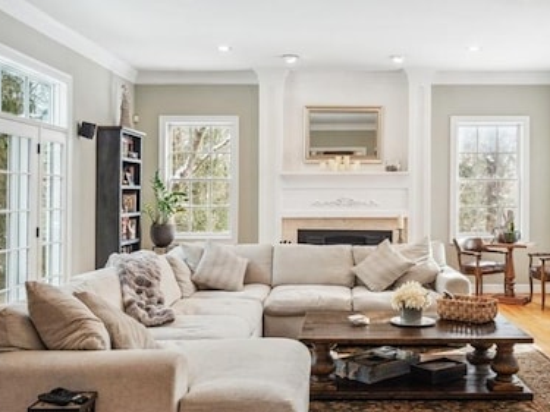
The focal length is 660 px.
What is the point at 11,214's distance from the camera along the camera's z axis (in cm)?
549

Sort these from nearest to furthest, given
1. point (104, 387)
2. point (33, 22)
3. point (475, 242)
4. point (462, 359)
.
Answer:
point (104, 387) < point (462, 359) < point (33, 22) < point (475, 242)

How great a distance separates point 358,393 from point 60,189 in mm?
3871

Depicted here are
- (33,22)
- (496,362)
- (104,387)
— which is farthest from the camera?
(33,22)

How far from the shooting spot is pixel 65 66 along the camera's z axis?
6.59 metres

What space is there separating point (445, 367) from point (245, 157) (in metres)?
4.94

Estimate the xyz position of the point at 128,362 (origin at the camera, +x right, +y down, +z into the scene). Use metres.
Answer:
(-0.58, 0.62, 2.64)

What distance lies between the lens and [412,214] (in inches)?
317

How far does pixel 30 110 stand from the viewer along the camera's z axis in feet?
19.5

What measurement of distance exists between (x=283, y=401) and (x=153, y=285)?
2168 millimetres

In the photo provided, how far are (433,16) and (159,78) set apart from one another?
404 cm

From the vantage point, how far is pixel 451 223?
323 inches

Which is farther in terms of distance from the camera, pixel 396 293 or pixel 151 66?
pixel 151 66

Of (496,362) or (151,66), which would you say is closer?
(496,362)

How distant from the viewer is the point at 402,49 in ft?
23.1

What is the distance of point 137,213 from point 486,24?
4.54 metres

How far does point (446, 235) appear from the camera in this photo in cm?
821

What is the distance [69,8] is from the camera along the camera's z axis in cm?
577

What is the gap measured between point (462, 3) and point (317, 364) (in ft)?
10.6

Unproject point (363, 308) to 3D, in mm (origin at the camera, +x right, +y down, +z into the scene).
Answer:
(692, 806, 5093)

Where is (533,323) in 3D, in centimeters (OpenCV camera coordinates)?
(254, 116, 626)

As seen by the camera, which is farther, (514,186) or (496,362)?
(514,186)

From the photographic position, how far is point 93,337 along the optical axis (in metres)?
2.81
